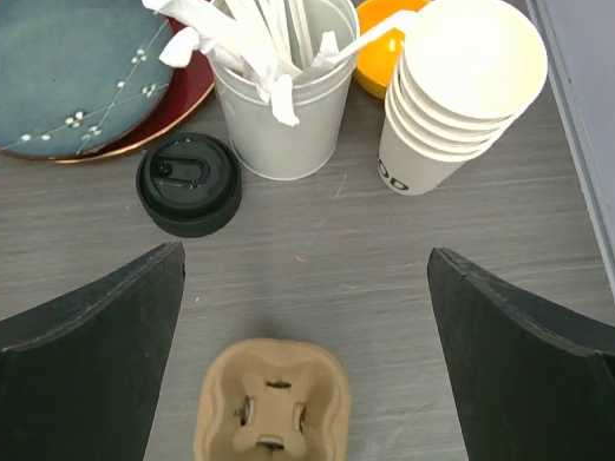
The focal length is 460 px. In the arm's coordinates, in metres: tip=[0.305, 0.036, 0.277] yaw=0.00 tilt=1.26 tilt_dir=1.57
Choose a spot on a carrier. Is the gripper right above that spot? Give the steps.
Carrier: at (273, 413)
Going straight down, the gripper lands at: (301, 341)
Error right in the image ≈ -0.020 m
Error up in the image ≈ -0.055 m
Image right, in the arm's axes = (cos(yaw), sin(yaw)) = (cos(0.00), sin(0.00)) = (1.000, 0.000)
Image up, in the arm's axes = (-sin(yaw), cos(yaw)) = (0.000, 1.000)
Move = error right × image right + error up × image up = -0.020 × (1.000, 0.000) + (-0.055) × (0.000, 1.000) = (-0.020, -0.055) m
Target = tip + move = (0.305, 0.036) + (-0.020, -0.055) = (0.285, -0.019) m
Length of the move = √((-0.020)² + (-0.055)²) = 0.059 m
Lined up (within 0.02 m)? 0.059 ≥ 0.02, so no
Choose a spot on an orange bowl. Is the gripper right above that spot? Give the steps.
Orange bowl: at (377, 11)
Going straight down, the gripper lands at: (301, 341)
Error right in the image ≈ 0.068 m
Error up in the image ≈ 0.305 m
Image right, in the arm's axes = (cos(yaw), sin(yaw)) = (cos(0.00), sin(0.00)) = (1.000, 0.000)
Image up, in the arm's axes = (-sin(yaw), cos(yaw)) = (0.000, 1.000)
Move = error right × image right + error up × image up = 0.068 × (1.000, 0.000) + 0.305 × (0.000, 1.000) = (0.068, 0.305) m
Target = tip + move = (0.305, 0.036) + (0.068, 0.305) = (0.373, 0.341) m
Length of the move = √(0.068² + 0.305²) = 0.312 m
Lined up (within 0.02 m)? 0.312 ≥ 0.02, so no
